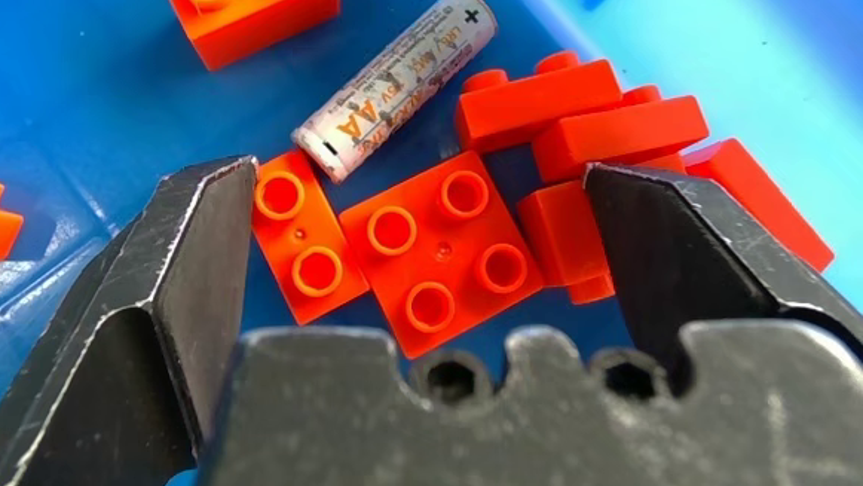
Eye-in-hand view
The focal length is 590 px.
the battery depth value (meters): 0.113
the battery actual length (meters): 0.048
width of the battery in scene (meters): 0.013
